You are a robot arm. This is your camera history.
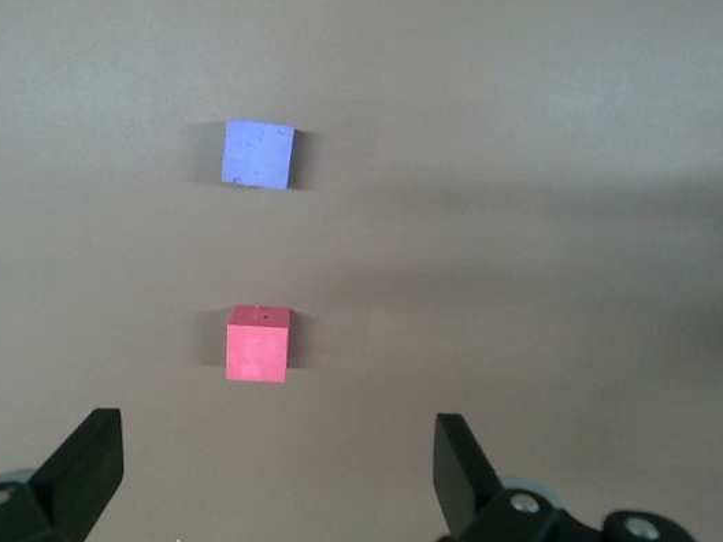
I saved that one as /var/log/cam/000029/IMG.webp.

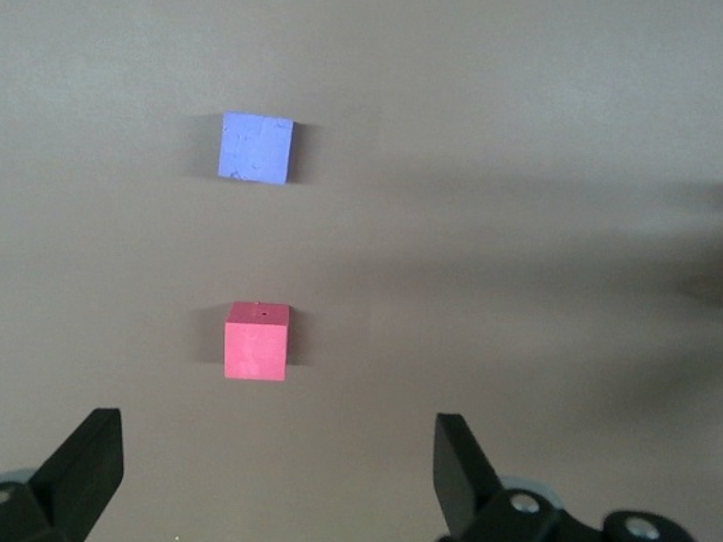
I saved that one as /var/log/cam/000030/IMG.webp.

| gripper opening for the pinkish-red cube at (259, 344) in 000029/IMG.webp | 6 cm |
